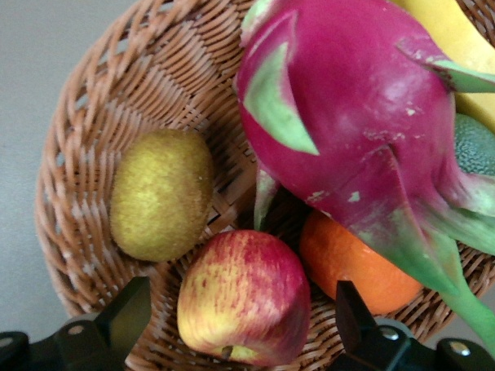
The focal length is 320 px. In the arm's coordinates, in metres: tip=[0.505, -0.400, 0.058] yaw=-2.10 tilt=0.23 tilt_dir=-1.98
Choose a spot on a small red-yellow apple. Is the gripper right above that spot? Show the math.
Small red-yellow apple: pixel (243, 307)
Where the gripper would land: (243, 298)
Offset right in the picture ≈ -0.003 m
Offset up in the picture ≈ 0.004 m
Picture right, in the arm's axes = (cos(yaw), sin(yaw)) = (cos(-2.10), sin(-2.10)) = (-0.505, -0.863)
Picture up, in the arm's axes = (-sin(yaw), cos(yaw)) = (0.863, -0.505)
Move = offset right × picture right + offset up × picture up = -0.003 × (-0.505, -0.863) + 0.004 × (0.863, -0.505) = (0.005, 0.001) m
Goal = tip + move = (0.505, -0.400) + (0.005, 0.001) = (0.510, -0.399) m
Distance to move = √(0.005² + 0.001²) = 0.005 m
Lined up (within 0.02 m)? 0.005 < 0.02, so yes
